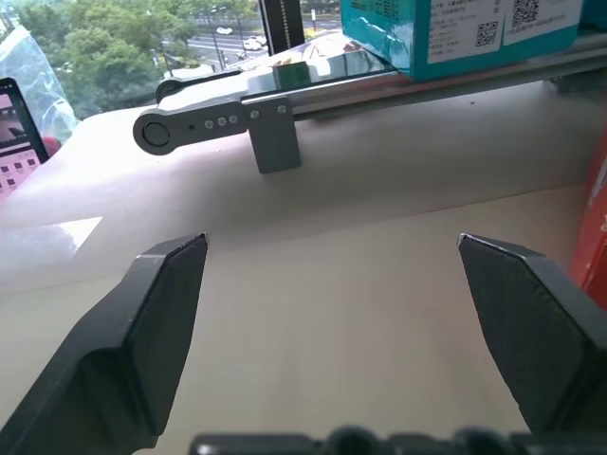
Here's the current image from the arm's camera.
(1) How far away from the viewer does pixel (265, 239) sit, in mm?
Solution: 262 mm, roughly.
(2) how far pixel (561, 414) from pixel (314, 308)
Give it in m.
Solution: Around 0.145 m, point to point.
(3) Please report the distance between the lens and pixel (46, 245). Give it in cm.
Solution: I'd say 30.4 cm.
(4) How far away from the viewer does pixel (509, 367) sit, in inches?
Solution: Close to 3.2 in.
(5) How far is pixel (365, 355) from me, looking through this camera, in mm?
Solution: The camera is 176 mm from pixel (365, 355).
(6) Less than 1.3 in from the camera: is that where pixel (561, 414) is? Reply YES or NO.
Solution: NO
